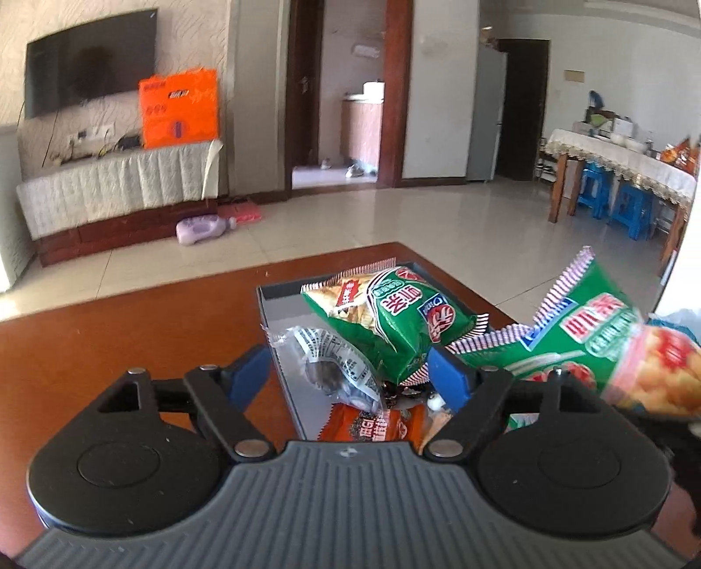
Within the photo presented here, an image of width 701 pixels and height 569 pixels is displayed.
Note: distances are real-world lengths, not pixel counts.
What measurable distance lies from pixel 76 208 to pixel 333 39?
10.104 feet

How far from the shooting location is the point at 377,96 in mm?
2817

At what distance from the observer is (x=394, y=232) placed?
178.3cm

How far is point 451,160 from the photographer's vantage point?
9.420 ft

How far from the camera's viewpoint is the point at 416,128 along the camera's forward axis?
99.73 inches

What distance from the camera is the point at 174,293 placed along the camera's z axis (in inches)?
13.45

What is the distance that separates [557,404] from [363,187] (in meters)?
2.719

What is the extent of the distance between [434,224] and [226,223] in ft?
4.022

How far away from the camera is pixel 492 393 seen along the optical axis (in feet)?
0.270

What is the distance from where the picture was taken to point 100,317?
28.7 centimetres

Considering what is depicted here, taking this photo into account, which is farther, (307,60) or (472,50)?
(307,60)

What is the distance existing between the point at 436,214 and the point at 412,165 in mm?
769

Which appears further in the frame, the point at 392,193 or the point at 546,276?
the point at 392,193

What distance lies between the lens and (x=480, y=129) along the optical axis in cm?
287.2

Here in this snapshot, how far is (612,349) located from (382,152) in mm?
2827

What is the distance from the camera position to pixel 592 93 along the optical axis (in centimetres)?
260.6

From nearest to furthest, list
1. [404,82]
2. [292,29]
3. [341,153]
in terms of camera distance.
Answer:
1. [292,29]
2. [404,82]
3. [341,153]

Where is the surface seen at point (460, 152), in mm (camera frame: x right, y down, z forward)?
(1075, -1171, 2876)

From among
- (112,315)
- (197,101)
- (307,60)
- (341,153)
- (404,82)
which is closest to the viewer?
(112,315)

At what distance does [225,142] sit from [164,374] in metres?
1.988

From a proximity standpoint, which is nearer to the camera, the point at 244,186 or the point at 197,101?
the point at 197,101

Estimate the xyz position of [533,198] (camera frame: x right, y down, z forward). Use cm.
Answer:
(190.9, -77.7, 291.5)

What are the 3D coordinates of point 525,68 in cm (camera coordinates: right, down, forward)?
(242.7, -283.5, 331.7)
